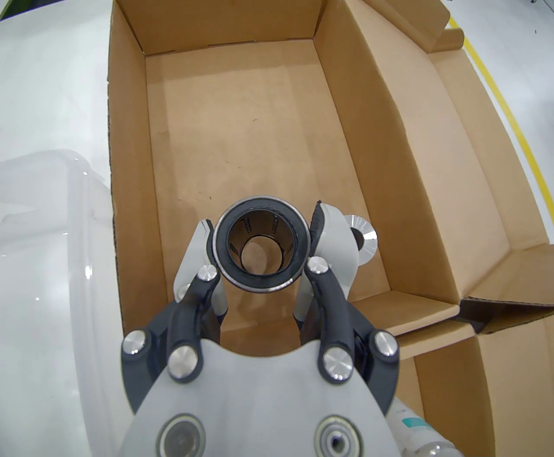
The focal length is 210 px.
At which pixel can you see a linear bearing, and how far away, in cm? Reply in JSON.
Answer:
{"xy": [261, 244], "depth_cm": 19.5}

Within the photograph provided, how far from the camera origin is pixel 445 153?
0.18 m

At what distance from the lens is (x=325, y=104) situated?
23.1cm

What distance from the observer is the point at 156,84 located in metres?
0.22

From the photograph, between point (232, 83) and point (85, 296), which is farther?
point (232, 83)

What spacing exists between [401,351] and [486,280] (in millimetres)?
105

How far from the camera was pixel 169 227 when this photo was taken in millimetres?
191

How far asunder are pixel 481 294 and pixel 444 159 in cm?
11.2

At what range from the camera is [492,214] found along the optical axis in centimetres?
23.1

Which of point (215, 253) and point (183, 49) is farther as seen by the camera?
point (183, 49)

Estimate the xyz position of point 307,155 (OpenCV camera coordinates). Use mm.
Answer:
(39, -67, 216)

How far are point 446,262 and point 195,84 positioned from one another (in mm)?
286

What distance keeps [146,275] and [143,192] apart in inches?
2.67

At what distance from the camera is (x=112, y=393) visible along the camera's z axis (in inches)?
3.45

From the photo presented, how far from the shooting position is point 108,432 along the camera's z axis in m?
0.08

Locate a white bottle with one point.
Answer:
[417, 428]

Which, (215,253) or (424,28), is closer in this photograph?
(215,253)

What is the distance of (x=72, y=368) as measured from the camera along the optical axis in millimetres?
164

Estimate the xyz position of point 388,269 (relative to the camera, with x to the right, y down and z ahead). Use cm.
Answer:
(11.3, 4.8, 19.3)
